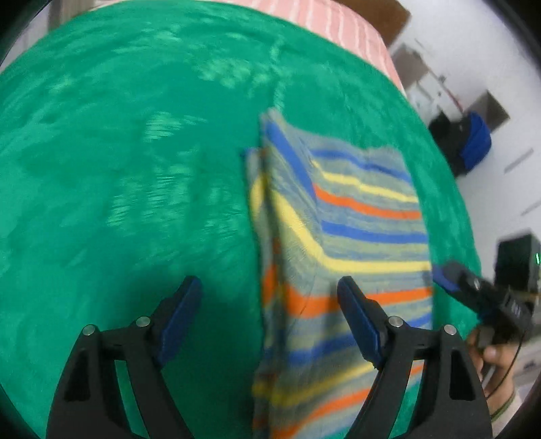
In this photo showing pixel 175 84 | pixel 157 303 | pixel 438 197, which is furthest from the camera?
pixel 438 197

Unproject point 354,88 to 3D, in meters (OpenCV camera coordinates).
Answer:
(0.168, -0.268, 0.327)

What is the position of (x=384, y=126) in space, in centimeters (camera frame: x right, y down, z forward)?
(20.8, -17.5, 30.6)

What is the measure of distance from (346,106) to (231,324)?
0.320 metres

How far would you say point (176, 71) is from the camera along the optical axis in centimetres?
16.2

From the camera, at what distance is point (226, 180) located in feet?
0.449

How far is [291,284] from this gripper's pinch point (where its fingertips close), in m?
0.024

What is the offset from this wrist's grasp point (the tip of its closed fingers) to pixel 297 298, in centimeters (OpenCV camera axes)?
(1.5, 0.6, -2.3)

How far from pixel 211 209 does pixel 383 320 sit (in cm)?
11.1

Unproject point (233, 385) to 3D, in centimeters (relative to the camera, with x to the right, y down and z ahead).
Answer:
(-2.0, 9.1, 9.0)

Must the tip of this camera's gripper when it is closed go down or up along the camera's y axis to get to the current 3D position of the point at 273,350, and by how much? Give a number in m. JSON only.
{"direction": "down", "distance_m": 0.036}

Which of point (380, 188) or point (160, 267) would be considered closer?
point (160, 267)

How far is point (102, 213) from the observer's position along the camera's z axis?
0.313 feet

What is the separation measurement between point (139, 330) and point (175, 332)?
16 millimetres

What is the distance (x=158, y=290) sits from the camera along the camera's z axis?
0.096m

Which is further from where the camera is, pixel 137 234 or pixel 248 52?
pixel 248 52

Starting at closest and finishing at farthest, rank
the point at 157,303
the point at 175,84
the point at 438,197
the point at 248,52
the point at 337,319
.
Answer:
the point at 157,303 → the point at 337,319 → the point at 175,84 → the point at 248,52 → the point at 438,197

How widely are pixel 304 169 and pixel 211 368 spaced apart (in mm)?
146

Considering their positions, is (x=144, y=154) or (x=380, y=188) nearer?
(x=144, y=154)

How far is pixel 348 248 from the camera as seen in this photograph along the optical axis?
142 millimetres

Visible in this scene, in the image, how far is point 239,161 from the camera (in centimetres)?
14.7

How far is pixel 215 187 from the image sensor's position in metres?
0.132

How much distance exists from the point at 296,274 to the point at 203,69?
22.7 cm

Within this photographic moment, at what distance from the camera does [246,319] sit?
0.109 m

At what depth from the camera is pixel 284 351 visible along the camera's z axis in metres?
0.098

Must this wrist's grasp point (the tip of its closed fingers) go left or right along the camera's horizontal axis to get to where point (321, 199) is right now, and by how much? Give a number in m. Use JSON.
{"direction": "right", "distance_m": 0.038}

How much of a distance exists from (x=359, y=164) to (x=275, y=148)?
0.097 meters
